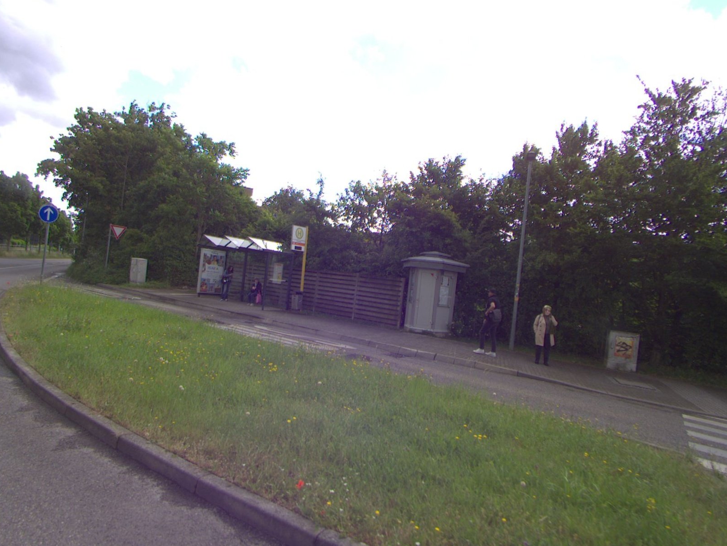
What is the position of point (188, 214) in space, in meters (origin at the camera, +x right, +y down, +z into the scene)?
(-9.36, -3.02, 23.70)

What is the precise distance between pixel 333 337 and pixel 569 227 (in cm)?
872

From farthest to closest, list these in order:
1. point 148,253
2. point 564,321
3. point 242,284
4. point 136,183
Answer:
point 136,183
point 148,253
point 242,284
point 564,321

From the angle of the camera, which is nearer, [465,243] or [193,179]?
[465,243]

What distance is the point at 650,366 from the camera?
14.9m

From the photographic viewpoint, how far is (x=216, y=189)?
23855mm

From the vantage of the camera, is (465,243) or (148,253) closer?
(465,243)

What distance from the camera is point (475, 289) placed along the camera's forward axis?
55.2 feet

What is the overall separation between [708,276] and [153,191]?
2683cm

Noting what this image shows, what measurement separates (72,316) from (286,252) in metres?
12.4

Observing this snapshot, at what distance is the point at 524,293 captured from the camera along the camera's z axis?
16.2 meters

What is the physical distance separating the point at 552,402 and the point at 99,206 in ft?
111

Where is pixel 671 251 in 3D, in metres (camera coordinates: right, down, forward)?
(8.38, -0.55, 12.59)

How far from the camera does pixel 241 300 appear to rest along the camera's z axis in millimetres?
20521

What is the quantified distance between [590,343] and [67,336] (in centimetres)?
1559

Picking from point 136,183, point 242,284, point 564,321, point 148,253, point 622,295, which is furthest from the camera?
point 136,183

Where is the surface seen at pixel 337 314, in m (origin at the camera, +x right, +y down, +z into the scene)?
(-1.05, 1.60, 17.99)

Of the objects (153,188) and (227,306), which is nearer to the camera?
(227,306)

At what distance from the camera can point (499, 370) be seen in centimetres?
1089

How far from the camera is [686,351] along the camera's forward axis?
15853 millimetres

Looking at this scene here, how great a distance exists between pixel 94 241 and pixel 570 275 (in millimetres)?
29328

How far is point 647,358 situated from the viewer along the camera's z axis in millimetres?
15938

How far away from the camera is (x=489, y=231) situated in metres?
18.8
